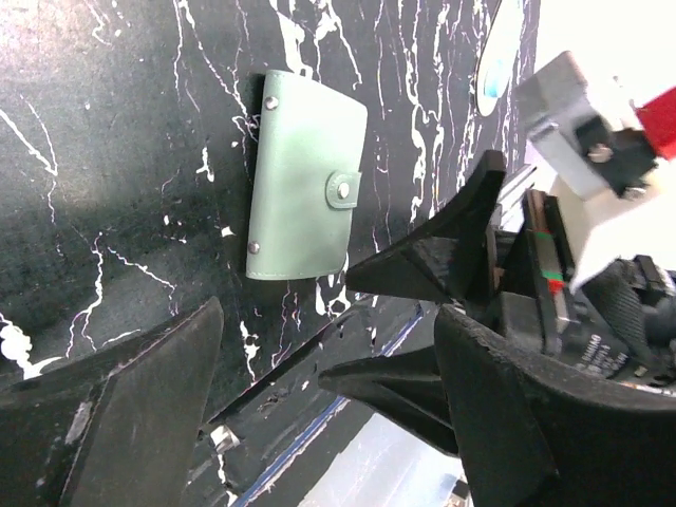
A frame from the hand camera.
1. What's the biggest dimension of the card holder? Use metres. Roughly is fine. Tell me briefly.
It comes to about 0.10 meters.
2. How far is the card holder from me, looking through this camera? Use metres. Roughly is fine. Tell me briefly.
The depth is 0.22 meters.
